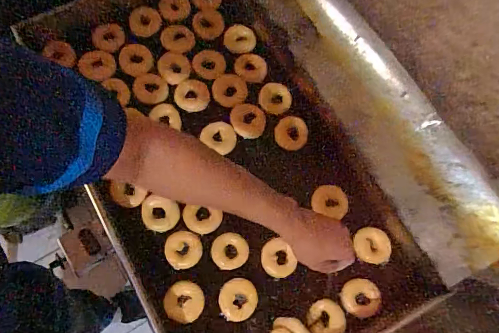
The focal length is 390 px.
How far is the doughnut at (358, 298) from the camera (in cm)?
74.0
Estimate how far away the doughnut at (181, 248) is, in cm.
75.5
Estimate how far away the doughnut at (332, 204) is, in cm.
78.8
